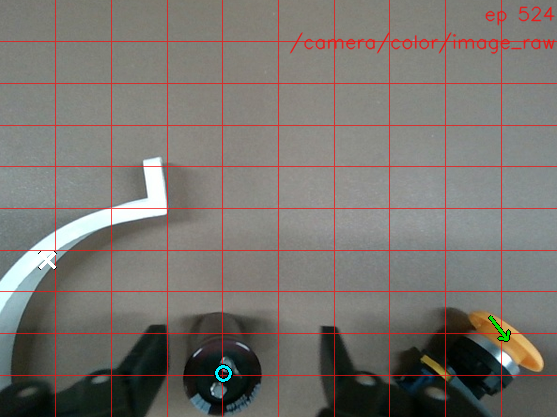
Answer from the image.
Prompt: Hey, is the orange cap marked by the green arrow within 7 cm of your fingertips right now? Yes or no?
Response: no

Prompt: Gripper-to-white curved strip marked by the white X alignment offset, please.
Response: Correction is 8.1 cm to the left and 4.5 cm up.

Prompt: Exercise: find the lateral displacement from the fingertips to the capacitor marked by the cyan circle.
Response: Around 0.5 cm to the left.

